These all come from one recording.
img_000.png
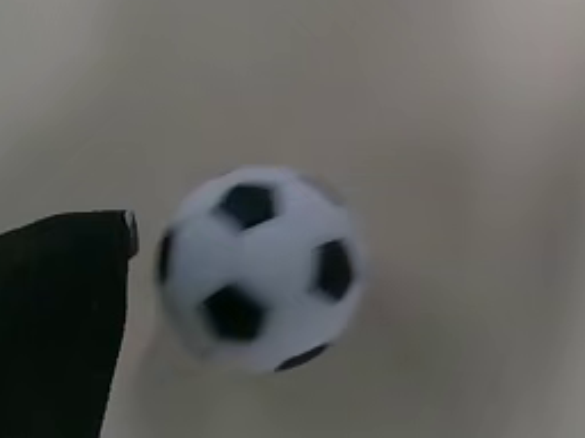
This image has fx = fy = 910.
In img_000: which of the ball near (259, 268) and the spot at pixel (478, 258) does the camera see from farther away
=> The spot at pixel (478, 258).
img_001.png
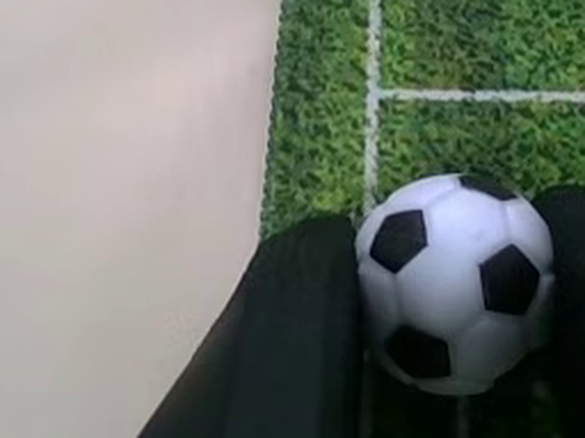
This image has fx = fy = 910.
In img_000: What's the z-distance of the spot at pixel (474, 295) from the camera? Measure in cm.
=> Roughly 12 cm.
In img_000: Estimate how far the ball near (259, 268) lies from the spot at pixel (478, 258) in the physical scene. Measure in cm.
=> Roughly 4 cm.
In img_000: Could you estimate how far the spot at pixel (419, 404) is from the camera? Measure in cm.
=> Roughly 11 cm.
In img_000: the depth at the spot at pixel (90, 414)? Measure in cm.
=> Roughly 9 cm.
